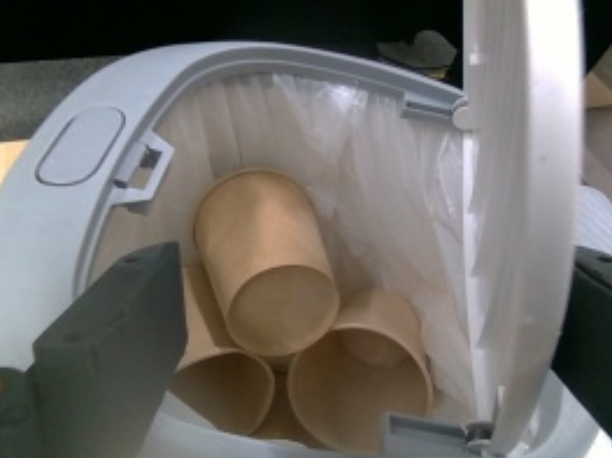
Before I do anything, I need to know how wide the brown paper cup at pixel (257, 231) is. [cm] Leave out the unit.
5.6
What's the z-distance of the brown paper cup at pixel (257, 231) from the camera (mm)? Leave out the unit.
241
